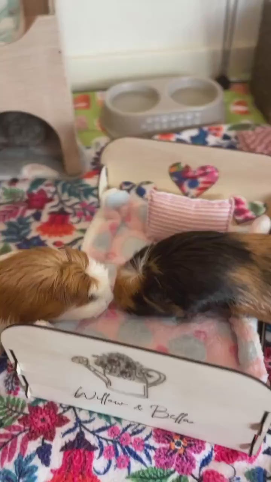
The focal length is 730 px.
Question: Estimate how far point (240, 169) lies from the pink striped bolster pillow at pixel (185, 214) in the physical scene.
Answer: 5.7 inches.

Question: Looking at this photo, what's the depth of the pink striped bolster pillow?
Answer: 45.7 inches.

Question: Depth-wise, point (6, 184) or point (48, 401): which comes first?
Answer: Point (48, 401).

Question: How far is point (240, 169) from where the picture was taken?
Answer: 48.6 inches.

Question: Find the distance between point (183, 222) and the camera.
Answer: 45.8 inches.

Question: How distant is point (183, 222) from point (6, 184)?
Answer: 17.0 inches.

